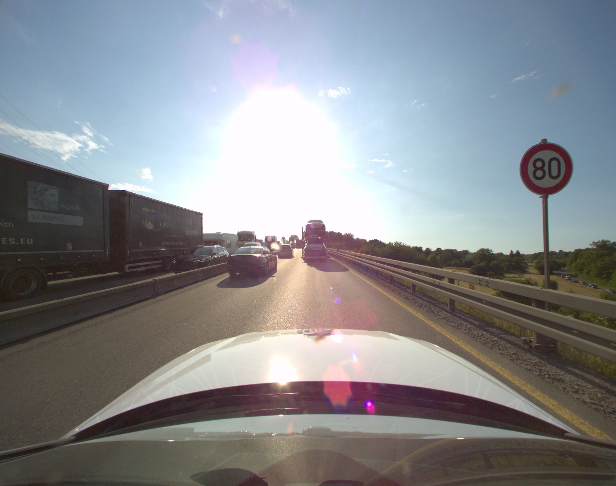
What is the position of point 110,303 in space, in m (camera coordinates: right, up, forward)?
(-4.78, -1.45, 5.47)

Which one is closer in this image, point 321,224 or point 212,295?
point 212,295

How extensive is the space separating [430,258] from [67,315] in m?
76.6

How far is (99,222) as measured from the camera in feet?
29.5

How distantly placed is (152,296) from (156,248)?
6992mm

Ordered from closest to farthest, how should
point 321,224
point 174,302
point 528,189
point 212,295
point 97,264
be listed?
1. point 528,189
2. point 174,302
3. point 212,295
4. point 97,264
5. point 321,224

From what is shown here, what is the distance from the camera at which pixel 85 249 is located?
8407mm

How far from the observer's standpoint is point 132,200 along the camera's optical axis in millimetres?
10711

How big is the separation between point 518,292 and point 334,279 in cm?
7561

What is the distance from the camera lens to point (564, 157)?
10.9ft

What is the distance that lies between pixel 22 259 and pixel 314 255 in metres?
17.2

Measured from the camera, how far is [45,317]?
4157mm

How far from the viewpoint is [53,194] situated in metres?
7.43

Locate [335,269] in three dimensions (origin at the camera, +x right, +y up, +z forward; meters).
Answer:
(1.42, -1.66, 13.90)

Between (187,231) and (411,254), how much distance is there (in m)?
72.3

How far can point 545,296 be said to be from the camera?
5965 cm

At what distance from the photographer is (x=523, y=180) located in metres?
3.32

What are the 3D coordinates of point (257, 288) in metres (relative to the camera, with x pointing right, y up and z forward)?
(-1.93, -1.62, 8.13)

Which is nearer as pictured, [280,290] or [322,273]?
[280,290]

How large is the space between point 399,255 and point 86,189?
7528 cm

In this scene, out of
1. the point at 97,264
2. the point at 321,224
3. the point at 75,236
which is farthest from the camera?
the point at 321,224

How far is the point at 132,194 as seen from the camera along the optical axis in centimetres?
1065

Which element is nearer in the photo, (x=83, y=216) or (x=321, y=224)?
(x=83, y=216)
